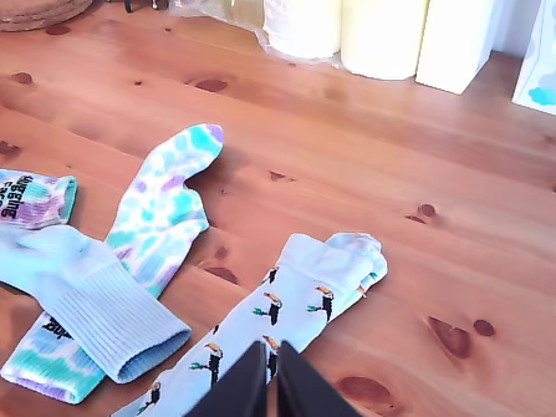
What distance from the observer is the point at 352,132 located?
0.603 meters

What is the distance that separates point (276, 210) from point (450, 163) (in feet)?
0.592

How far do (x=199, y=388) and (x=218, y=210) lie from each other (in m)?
0.206

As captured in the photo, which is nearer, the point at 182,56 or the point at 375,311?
the point at 375,311

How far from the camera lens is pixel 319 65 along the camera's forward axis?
27.98 inches

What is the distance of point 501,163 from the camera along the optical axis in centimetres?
55.6

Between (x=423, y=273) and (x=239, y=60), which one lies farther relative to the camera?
(x=239, y=60)

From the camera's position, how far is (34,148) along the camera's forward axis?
23.77 inches

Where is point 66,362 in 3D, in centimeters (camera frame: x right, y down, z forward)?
(-15.1, 11.0, 39.3)

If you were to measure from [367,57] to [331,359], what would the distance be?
1.301 feet

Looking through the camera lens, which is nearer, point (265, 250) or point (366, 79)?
point (265, 250)

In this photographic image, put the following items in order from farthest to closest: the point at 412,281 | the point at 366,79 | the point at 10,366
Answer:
the point at 366,79 > the point at 412,281 > the point at 10,366

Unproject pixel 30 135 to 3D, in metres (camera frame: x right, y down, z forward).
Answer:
(-0.273, -0.081, 0.622)

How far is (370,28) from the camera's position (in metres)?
0.647

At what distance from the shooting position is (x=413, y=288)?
0.446 meters

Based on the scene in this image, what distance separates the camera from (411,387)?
38.2 centimetres

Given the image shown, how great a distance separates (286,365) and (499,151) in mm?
512

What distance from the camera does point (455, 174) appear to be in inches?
21.50

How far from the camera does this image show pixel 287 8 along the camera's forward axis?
2.200ft

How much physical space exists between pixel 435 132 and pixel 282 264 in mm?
253

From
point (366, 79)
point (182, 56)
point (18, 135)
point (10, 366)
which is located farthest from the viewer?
point (182, 56)

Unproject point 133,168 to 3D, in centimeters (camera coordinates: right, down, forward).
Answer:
(-14.7, -4.0, 57.1)

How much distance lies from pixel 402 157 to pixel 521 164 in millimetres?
112
